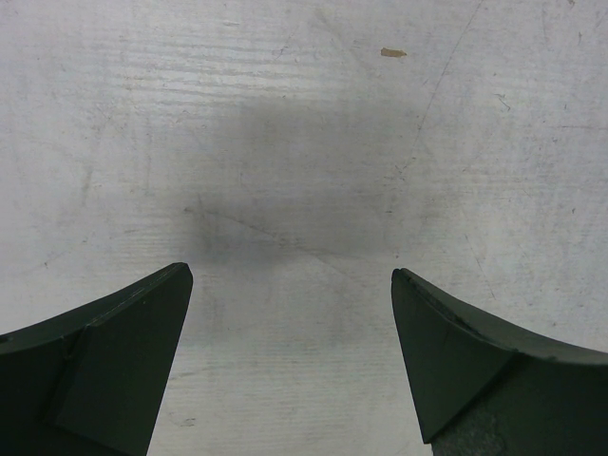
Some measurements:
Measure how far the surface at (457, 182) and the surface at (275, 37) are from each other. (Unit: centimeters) Just about 11.7 cm.
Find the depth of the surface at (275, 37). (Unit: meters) Around 0.167 m.
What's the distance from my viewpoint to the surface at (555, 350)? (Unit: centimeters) The camera is 7.1 cm from the surface at (555, 350).
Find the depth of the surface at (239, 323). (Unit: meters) Somewhere near 0.207 m.
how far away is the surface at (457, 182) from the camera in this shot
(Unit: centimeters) Around 19.9 cm.
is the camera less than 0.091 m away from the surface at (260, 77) No.
